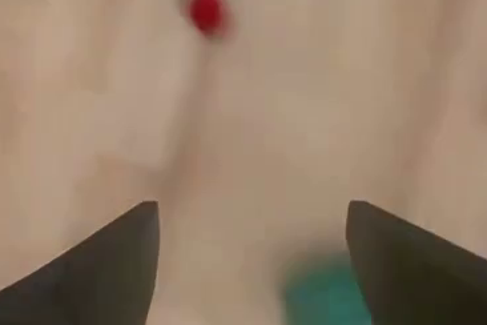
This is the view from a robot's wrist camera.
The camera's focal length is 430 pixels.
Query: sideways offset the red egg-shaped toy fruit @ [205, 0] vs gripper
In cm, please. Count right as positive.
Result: -1.8
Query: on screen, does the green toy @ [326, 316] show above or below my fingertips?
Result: below
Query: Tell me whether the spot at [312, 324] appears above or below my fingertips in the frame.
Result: below
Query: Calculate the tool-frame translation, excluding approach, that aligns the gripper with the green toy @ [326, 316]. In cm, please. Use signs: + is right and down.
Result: 4.2, 9.7
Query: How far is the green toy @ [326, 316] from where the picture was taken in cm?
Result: 20.7
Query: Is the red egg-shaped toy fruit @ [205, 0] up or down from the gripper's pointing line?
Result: up
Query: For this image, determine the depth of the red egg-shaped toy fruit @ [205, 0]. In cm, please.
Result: 24.0
